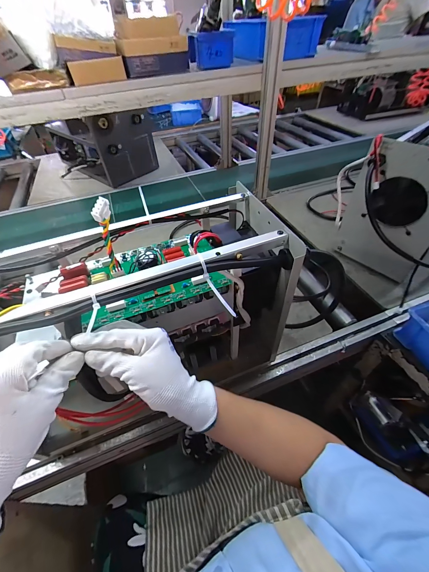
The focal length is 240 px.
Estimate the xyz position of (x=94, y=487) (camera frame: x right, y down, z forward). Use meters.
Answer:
(-0.356, 0.600, 0.725)

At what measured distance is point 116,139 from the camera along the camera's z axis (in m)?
1.029

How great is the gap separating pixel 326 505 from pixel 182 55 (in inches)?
37.95

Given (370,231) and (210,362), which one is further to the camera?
(370,231)

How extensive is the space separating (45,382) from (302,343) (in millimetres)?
482

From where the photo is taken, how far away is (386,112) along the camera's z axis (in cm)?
169.2

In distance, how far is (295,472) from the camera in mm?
290

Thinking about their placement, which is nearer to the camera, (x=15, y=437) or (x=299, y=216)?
(x=15, y=437)

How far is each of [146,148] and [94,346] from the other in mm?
1153

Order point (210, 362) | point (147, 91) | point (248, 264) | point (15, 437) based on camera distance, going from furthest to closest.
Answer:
point (147, 91) > point (210, 362) > point (248, 264) > point (15, 437)

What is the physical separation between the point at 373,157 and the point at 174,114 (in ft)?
5.234

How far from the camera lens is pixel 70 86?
613 mm

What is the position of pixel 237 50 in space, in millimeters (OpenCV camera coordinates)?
(69, -718, 742)

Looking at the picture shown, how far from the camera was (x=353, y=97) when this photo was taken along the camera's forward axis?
1878 millimetres

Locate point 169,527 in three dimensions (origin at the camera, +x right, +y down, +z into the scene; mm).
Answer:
(-94, 501, 506)

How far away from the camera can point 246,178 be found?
111.3cm

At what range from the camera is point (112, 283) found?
0.270m

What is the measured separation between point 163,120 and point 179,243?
1.885 meters

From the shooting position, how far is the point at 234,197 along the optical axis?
1.266 ft

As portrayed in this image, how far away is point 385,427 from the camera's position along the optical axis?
0.693 m

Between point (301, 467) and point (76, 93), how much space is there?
0.898 metres

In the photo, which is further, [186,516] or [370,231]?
[370,231]

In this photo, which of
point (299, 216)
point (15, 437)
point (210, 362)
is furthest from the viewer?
point (299, 216)
